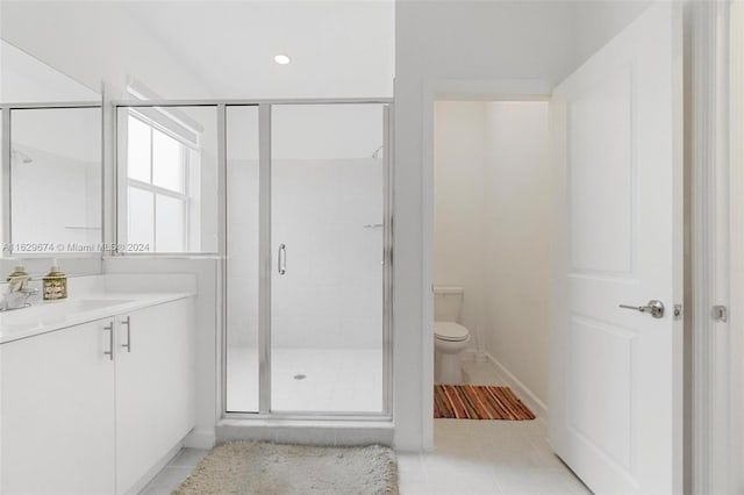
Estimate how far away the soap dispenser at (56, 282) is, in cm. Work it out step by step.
Edges: (54, 259), (53, 300)
Actual size ≈ 18.7 cm
Size in pixels = √((54 − 53)² + (300 − 259)²) = 41 px
Focal length ≈ 390 px
Distance = focal length × actual size / size in pixels = 390 × 18.7 / 41 = 177.9 cm
